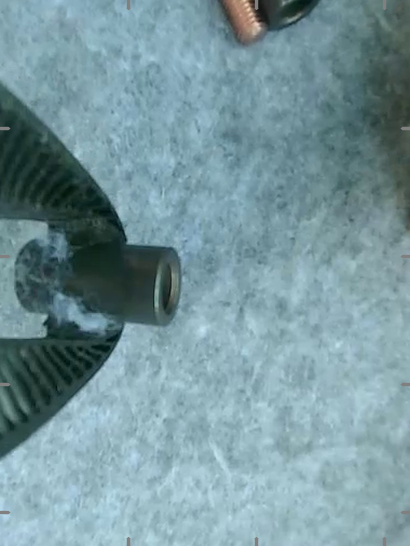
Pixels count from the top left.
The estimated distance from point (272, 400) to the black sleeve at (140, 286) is 7.2 centimeters.
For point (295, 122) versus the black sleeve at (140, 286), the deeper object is point (295, 122).
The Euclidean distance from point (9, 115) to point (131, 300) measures 4.2 centimeters.
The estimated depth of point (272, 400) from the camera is 15.4 centimeters.
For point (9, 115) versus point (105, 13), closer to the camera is point (9, 115).
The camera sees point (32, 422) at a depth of 9.0 centimeters.
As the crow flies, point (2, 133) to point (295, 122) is 10.0 centimeters.
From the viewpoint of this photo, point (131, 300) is 10.5 centimeters away.
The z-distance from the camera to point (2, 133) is 8.6 centimeters.
